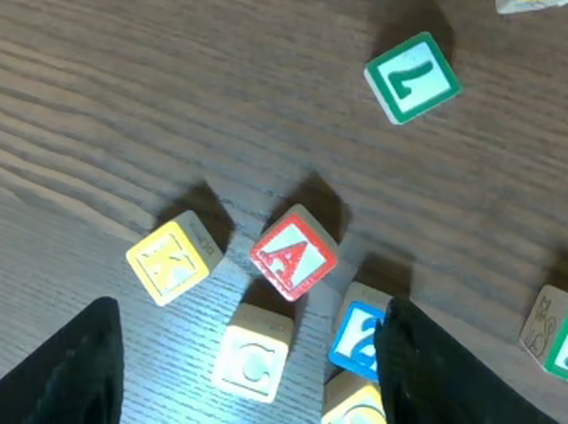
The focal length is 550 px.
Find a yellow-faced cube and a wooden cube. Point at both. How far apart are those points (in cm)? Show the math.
Yellow-faced cube: at (176, 256), depth ≈ 24.9 cm
Wooden cube: at (250, 364), depth ≈ 24.5 cm
Difference in the image plane ≈ 5.8 cm
Depth difference = 24.9 - 24.5 = 0.4 cm
Distance = √(difference in the image plane² + depth difference²) = √(5.8² + 0.4²) = 5.8 cm
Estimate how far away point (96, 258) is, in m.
0.289
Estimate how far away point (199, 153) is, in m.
0.277
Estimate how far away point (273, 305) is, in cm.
27.3
